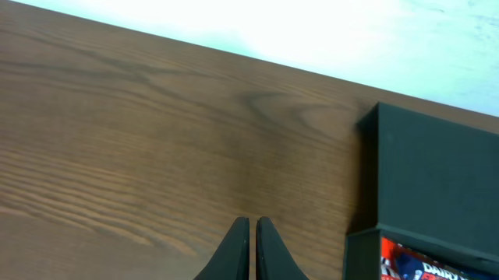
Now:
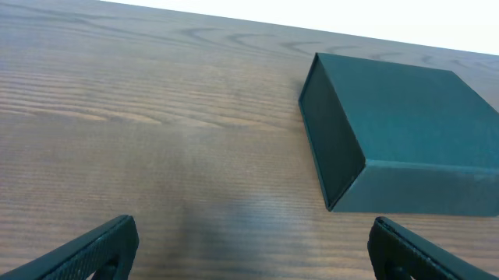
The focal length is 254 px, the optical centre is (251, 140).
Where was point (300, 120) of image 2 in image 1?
[339, 269]
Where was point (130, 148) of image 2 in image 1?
out of view
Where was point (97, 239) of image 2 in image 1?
on the gripper
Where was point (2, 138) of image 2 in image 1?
[70, 259]
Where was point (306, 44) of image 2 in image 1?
hidden
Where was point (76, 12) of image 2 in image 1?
[138, 63]
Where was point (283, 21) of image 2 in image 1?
[363, 77]
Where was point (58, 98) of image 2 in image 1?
[114, 208]
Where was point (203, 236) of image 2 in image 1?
out of view
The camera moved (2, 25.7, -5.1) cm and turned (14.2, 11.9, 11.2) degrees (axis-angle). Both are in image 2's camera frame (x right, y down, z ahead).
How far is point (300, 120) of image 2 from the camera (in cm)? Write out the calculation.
Same point in image 1: (339, 269)
Lens distortion: small
Corrected for the turn = (339, 269) rotated by (-14.2, -11.9, -11.2) degrees = (324, 331)
Disparity in y = 331 - 120 = 211 px
Pixels from centre = 331 - 140 = 191 px
Depth = (focal length * move down - pixels from centre * move ahead) / disparity = (254 * 25.7 - 191 * (-5.1)) / 211 = (6527.8 - (-974.1)) / 211 = 7501.9 / 211 = 35.6 cm
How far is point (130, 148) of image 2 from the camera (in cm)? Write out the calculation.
Same point in image 1: out of view, so can't triangulate
Estimated depth: about 27.5 cm
